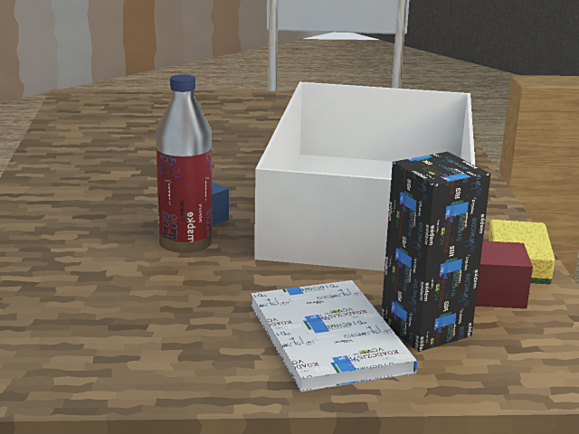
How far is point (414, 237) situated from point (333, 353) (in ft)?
0.473

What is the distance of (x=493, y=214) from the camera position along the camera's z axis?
136.4 centimetres

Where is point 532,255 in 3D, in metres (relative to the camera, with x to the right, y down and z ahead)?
(0.290, 0.046, 1.170)

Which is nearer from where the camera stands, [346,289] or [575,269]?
[346,289]

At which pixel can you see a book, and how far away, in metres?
(331, 335), 1.025 metres

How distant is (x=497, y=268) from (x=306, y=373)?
27.7 cm

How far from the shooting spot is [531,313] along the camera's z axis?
3.646 feet

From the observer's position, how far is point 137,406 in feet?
3.042

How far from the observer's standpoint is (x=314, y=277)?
117.9cm

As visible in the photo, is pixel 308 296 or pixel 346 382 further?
pixel 308 296

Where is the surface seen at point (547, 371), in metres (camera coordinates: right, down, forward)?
(0.264, 0.157, 1.002)

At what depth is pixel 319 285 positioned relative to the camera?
1127mm

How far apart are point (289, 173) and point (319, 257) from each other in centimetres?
11.5

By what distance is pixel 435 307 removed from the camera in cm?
101.6

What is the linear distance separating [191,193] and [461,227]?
0.361m

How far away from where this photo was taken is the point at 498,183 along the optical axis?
1.474 m

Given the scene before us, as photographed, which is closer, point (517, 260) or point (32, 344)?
point (32, 344)

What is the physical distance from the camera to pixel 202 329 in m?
1.060
